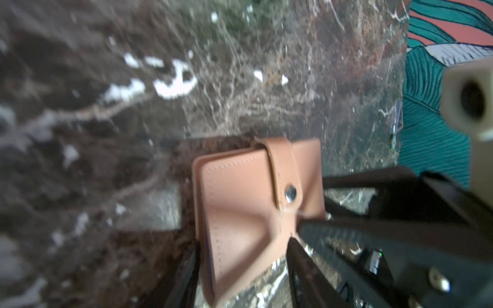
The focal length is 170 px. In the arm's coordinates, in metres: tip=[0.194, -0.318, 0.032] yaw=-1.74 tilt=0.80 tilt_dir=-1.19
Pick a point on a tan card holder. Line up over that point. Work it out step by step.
Tan card holder: at (257, 188)
Spot straight below the gripper: (224, 234)
Error right in the picture: about 0.004 m
Error up in the picture: about 0.032 m
Picture right, in the arm's axes = (cos(yaw), sin(yaw)) = (cos(-1.74), sin(-1.74)) = (-0.168, -0.986)
Picture up, in the arm's axes = (-sin(yaw), cos(yaw)) = (0.986, -0.168)
Move = error right * picture right + error up * picture up = 0.004 * (-0.168, -0.986) + 0.032 * (0.986, -0.168) = (0.031, -0.009) m
Target = tip + move = (0.194, -0.318) + (0.031, -0.009) = (0.225, -0.327) m
Length of the move = sqrt(0.031^2 + (-0.009)^2) = 0.032 m
Already lined up (within 0.02 m)? 0.032 >= 0.02, so no
